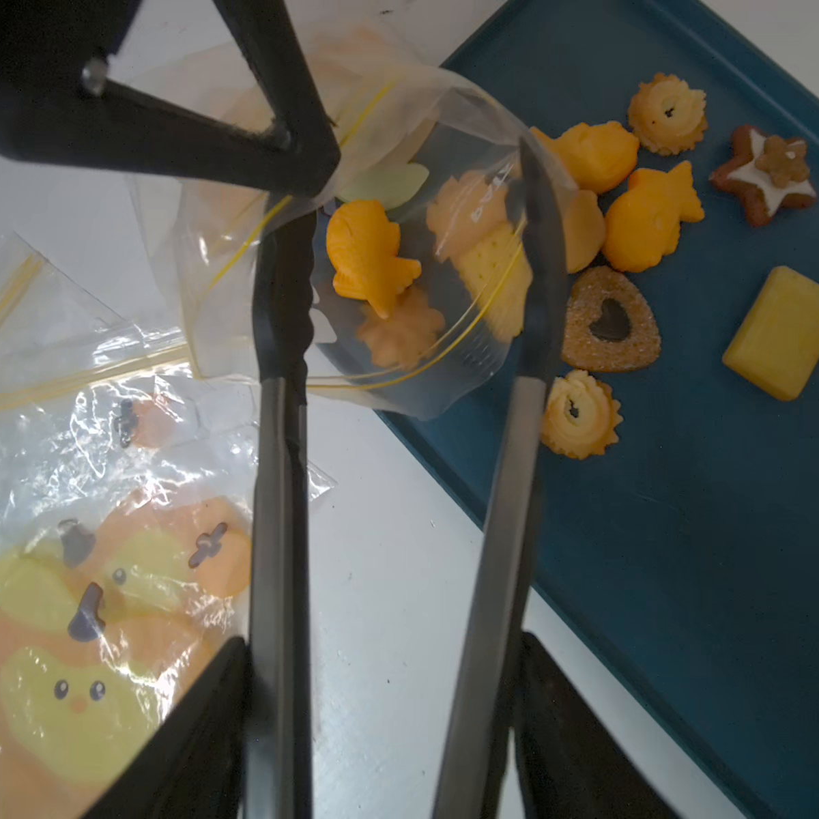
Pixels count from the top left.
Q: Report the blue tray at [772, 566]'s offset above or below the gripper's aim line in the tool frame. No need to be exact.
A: down by 0.08 meters
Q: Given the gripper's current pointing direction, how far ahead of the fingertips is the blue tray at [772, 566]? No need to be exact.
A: 0.10 meters
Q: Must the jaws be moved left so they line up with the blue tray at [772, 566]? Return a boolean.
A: false
